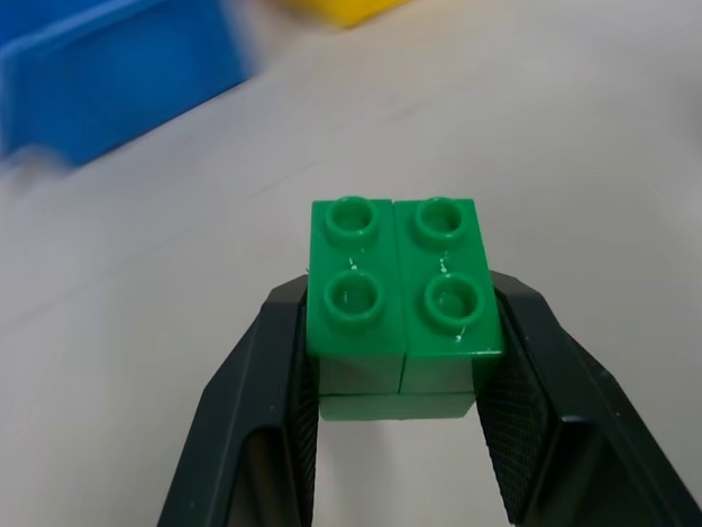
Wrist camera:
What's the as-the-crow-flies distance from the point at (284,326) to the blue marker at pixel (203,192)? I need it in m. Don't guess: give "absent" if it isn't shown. absent
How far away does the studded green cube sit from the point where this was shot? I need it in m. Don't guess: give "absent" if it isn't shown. 0.074
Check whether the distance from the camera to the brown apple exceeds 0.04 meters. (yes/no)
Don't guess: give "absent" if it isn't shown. absent
